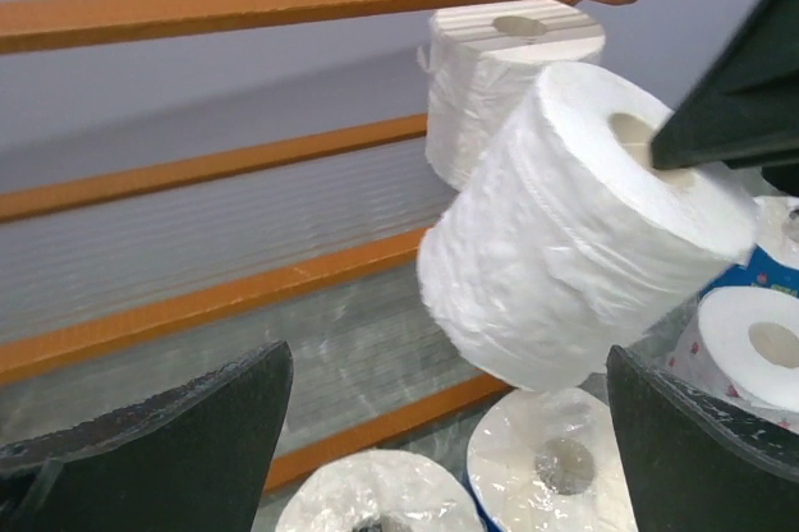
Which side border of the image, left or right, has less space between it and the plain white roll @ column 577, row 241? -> right
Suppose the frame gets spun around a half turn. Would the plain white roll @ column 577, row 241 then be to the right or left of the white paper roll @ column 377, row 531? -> left
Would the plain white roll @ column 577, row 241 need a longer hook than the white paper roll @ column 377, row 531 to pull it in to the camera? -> no
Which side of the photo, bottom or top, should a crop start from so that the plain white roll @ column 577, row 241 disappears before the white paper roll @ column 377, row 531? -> top
